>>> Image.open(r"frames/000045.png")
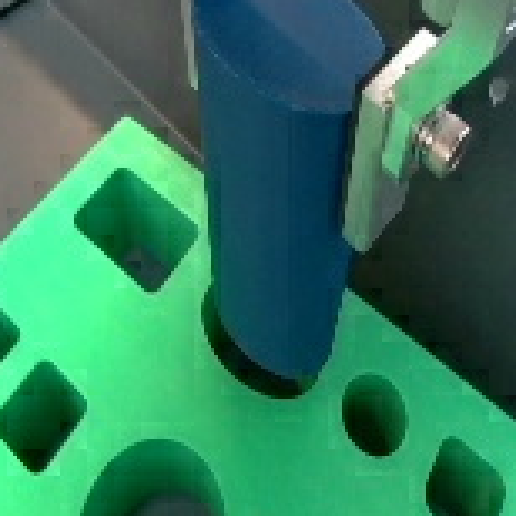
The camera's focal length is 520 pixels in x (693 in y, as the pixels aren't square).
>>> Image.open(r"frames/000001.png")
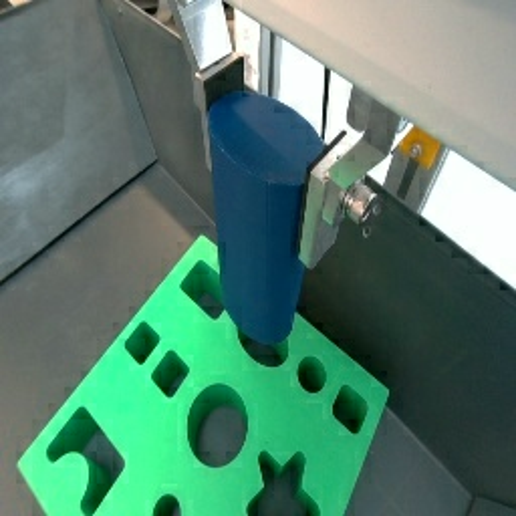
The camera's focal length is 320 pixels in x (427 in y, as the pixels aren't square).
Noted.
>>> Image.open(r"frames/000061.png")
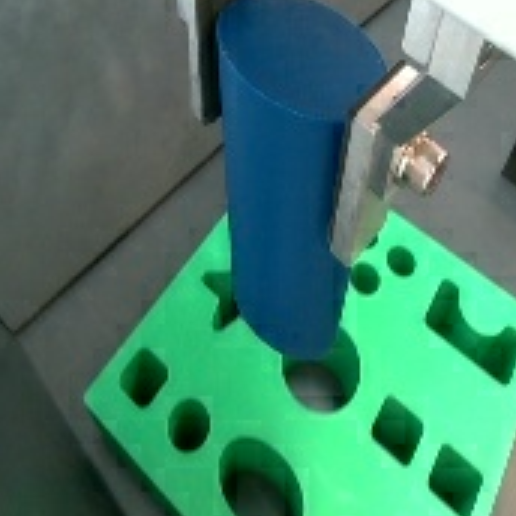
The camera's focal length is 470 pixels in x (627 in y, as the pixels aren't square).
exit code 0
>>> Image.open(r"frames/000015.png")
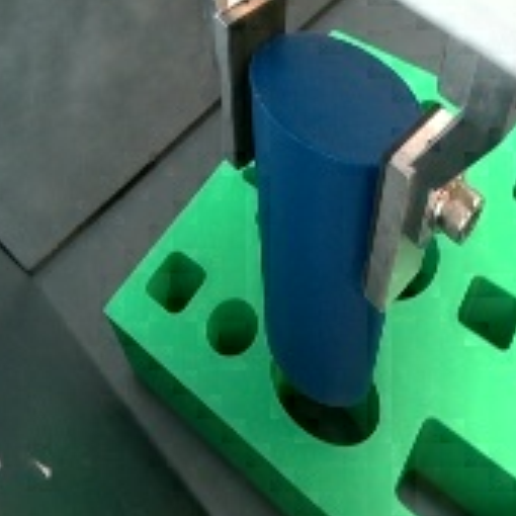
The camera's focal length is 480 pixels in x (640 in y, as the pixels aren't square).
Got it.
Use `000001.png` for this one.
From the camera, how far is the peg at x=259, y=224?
That's 133 mm.
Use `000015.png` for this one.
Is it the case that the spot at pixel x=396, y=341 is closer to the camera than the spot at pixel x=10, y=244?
Yes.
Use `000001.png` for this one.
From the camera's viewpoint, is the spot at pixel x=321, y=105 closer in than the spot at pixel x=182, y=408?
No.
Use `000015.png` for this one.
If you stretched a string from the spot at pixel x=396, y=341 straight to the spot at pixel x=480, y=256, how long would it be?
Roughly 64 mm.
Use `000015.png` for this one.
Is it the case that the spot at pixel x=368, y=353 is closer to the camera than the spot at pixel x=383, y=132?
No.
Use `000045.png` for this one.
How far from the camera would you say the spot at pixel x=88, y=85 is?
I'd say 354 mm.
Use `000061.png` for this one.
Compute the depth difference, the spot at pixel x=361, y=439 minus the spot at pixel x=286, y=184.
Close to 152 mm.
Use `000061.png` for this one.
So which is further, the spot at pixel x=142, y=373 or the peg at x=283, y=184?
It's the spot at pixel x=142, y=373.
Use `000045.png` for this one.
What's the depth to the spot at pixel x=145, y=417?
Depth: 206 mm.
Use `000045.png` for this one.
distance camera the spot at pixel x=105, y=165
Roughly 260 mm from the viewpoint.
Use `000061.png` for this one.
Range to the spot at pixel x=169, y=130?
The camera is 434 mm from the spot at pixel x=169, y=130.
